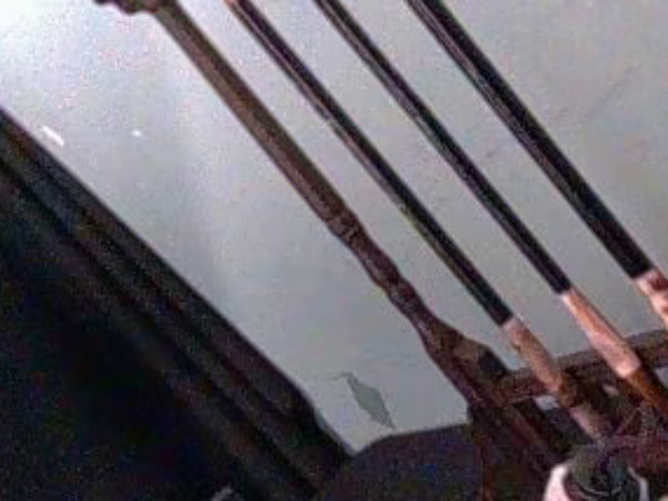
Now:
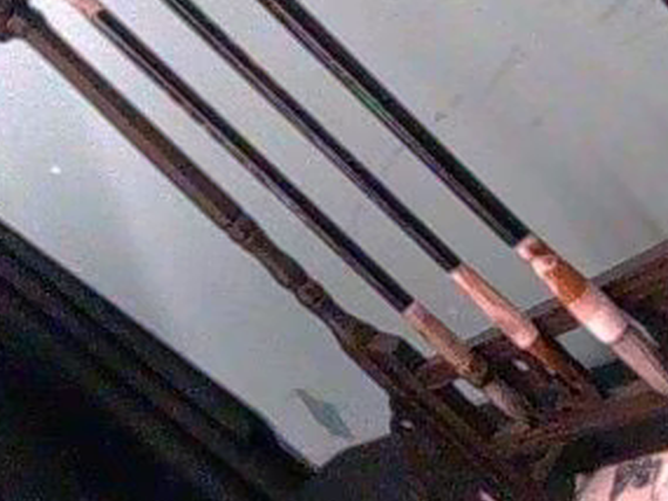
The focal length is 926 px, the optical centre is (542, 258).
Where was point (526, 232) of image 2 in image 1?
[648, 266]
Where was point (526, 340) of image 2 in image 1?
[628, 370]
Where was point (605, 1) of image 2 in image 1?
out of view
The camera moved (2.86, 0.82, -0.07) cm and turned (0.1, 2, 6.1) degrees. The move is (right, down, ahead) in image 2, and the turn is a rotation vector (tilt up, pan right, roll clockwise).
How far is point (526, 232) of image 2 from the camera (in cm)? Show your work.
Match in image 1: (648, 266)
Lens distortion: small
With the camera's turn undone = (648, 266) rotated by (-0.1, -2, -6.1) degrees = (616, 258)
Shift in x = 616 - 526 = 90 px
Pixels from centre = 616 - 542 = 74 px
Depth = (focal length × move right - pixels from centre × move ahead) / shift = (926 × 2.86 - 74 × (-0.07)) / 90 = (2648.36 - (-5.18)) / 90 = 2653.54 / 90 = 29.5 cm
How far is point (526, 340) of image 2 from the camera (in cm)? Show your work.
Match in image 1: (628, 370)
Lens distortion: small
With the camera's turn undone = (628, 370) rotated by (-0.1, -2, -6.1) degrees = (607, 363)
Shift in x = 607 - 526 = 81 px
Pixels from centre = 607 - 542 = 65 px
Depth = (focal length × move right - pixels from centre × move ahead) / shift = (926 × 2.86 - 65 × (-0.07)) / 81 = (2648.36 - (-4.55)) / 81 = 2652.91 / 81 = 32.8 cm
